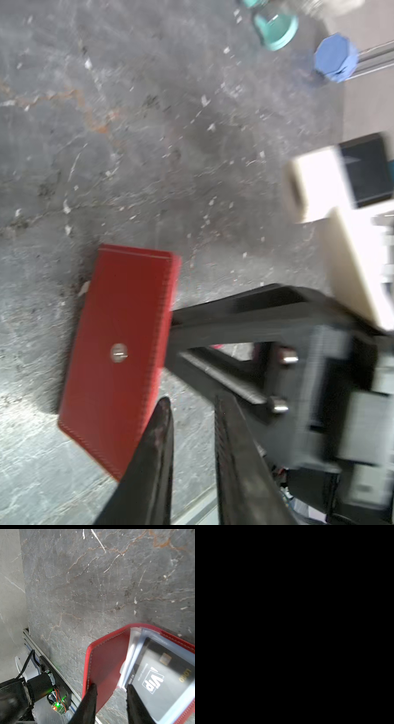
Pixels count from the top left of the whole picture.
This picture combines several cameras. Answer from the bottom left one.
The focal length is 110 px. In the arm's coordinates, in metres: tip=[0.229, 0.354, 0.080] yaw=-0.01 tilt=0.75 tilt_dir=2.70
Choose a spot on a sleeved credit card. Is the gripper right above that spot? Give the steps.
Sleeved credit card: pixel (161, 681)
Where the gripper would land: (136, 666)
Offset right in the image ≈ 0.027 m
Offset up in the image ≈ -0.011 m
Image right, in the arm's axes = (cos(yaw), sin(yaw)) = (cos(-0.01), sin(-0.01)) = (1.000, -0.010)
Image up, in the arm's axes = (-sin(yaw), cos(yaw)) = (0.010, 1.000)
Move = offset right * image right + offset up * image up = 0.027 * (1.000, -0.010) + (-0.011) * (0.010, 1.000) = (0.027, -0.011) m
Goal = tip + move = (0.229, 0.354) + (0.027, -0.011) = (0.256, 0.343) m
Length of the move = sqrt(0.027^2 + (-0.011)^2) = 0.029 m
Lined up (within 0.02 m)? 0.029 >= 0.02, so no
